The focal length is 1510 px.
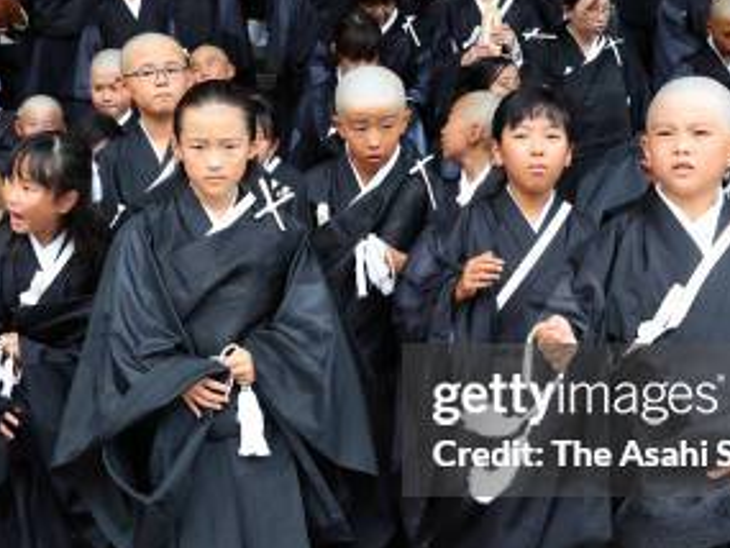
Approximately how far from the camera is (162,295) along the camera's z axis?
14.2ft

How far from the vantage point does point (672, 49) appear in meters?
8.41

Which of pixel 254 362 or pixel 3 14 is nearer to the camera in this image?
pixel 254 362

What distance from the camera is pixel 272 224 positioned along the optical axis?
14.6 feet

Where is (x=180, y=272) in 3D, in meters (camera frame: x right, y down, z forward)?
(-0.53, 0.00, 4.36)

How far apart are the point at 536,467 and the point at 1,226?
75.3 inches

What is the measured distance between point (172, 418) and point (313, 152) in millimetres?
3534

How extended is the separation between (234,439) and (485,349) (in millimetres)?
786

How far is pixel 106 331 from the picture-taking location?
4.30m

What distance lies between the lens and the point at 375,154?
5.00m

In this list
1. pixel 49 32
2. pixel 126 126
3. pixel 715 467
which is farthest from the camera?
pixel 49 32

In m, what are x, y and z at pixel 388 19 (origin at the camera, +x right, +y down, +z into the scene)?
(0.13, -1.40, 8.33)

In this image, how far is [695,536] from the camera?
13.0 feet

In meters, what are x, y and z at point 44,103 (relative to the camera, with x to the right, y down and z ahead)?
(-1.31, -0.70, 6.10)

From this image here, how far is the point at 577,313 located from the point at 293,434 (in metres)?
0.89

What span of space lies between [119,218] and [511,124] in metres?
1.47

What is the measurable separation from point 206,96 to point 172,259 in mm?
487

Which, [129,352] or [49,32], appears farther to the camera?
[49,32]

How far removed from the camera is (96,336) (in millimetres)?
4316

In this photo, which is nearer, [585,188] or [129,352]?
[129,352]

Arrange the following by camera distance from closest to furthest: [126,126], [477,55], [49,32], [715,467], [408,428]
[715,467]
[408,428]
[126,126]
[477,55]
[49,32]

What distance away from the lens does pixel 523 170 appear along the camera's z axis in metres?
4.38

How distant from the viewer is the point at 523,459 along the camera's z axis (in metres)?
4.22
